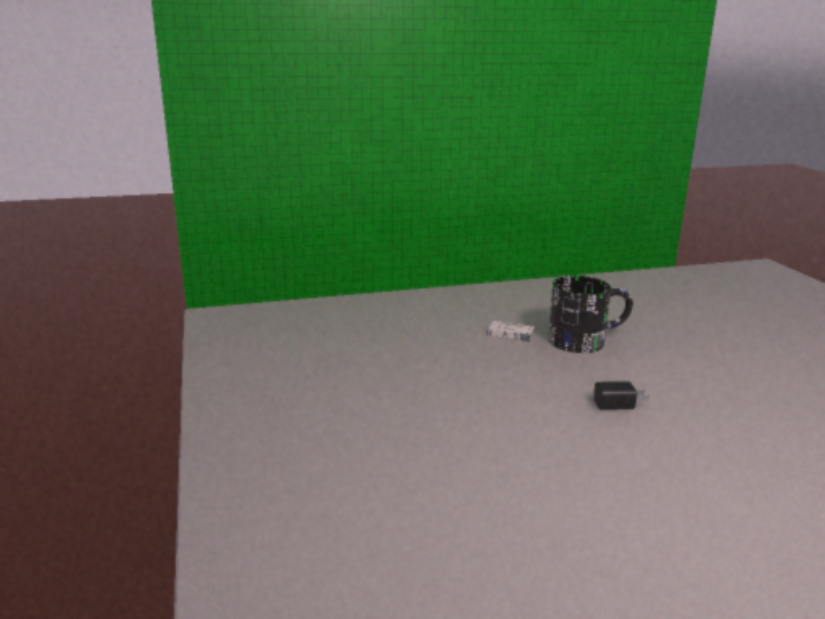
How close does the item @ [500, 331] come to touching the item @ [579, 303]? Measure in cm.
2 centimeters.

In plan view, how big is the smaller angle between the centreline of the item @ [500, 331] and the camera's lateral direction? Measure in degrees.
20°.

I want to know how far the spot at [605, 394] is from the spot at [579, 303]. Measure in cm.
16 centimeters.

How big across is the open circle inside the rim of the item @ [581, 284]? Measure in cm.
7 centimeters.

